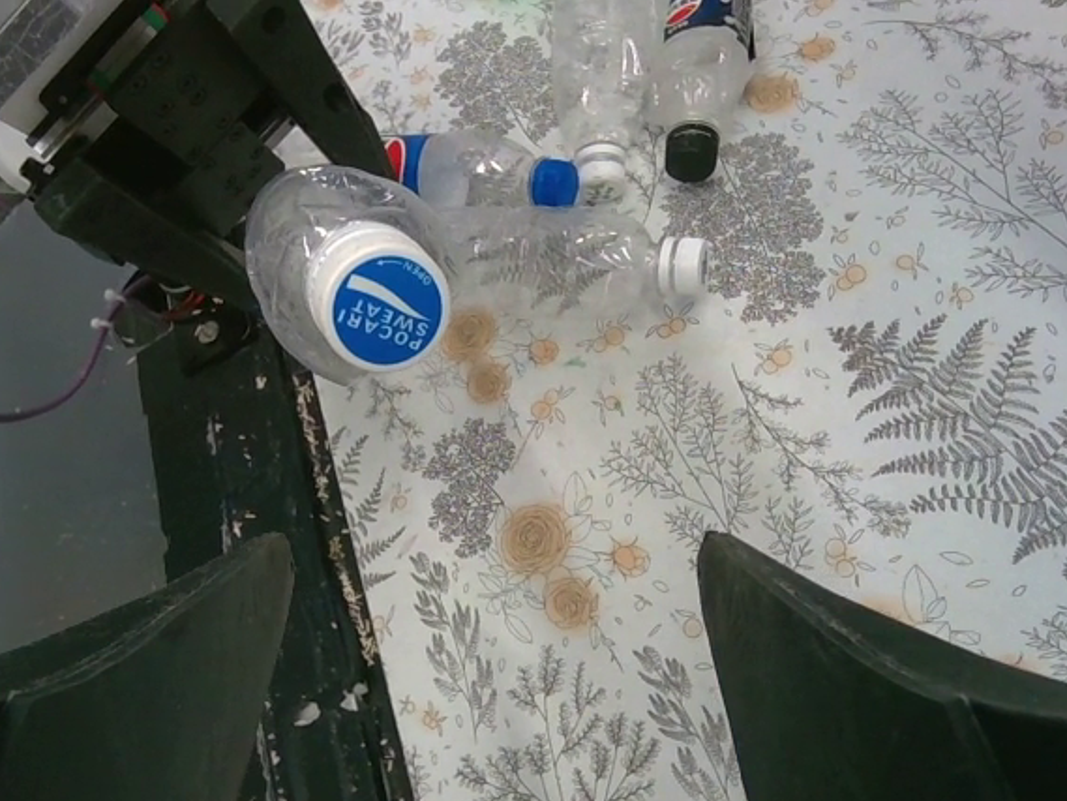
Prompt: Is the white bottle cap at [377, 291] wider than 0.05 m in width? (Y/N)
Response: N.

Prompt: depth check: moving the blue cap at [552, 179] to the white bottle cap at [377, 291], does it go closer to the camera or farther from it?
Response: Closer.

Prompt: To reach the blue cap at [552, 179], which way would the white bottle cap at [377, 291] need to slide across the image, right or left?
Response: Right.

